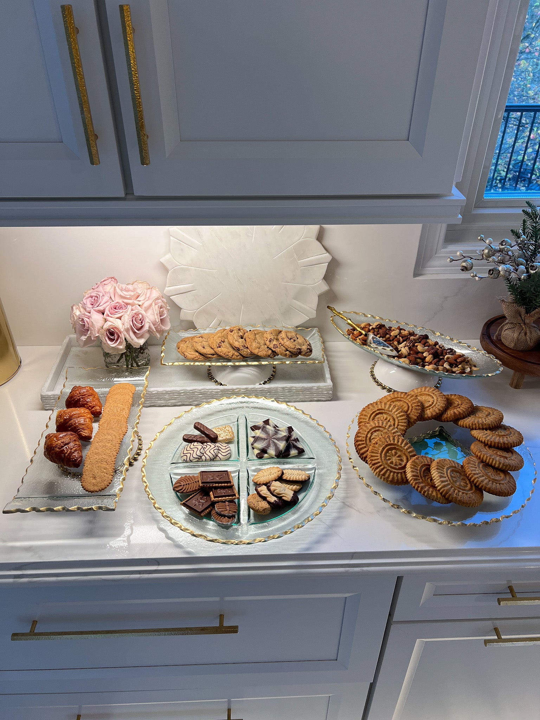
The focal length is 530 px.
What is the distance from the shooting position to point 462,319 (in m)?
1.43

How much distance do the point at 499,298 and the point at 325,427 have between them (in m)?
0.61

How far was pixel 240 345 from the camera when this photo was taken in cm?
125

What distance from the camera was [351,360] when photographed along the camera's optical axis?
1.40m

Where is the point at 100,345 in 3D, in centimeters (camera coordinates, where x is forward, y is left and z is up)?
(133, 43, 4)

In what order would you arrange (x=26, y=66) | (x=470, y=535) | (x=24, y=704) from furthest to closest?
1. (x=24, y=704)
2. (x=470, y=535)
3. (x=26, y=66)

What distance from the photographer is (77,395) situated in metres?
1.14

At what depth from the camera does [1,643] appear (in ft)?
3.35

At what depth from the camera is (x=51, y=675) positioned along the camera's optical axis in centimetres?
107

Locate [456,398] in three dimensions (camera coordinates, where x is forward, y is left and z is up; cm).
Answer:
(112, -40, -8)

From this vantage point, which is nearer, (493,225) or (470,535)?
(470,535)

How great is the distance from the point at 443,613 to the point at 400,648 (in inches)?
5.2

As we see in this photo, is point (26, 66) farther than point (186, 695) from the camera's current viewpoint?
No

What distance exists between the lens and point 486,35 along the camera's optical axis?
1.08m

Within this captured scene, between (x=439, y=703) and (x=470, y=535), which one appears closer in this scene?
(x=470, y=535)

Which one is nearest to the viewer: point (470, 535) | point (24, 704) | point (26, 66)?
point (26, 66)

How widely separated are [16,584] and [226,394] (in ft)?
1.86

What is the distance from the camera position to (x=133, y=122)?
801 mm

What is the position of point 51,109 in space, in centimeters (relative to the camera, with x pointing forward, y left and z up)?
(79, 33, 37)

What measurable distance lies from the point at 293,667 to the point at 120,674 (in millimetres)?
356

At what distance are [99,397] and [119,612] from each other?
1.50 feet

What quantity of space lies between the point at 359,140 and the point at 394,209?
5.2 inches

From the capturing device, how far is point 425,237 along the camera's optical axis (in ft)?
4.28
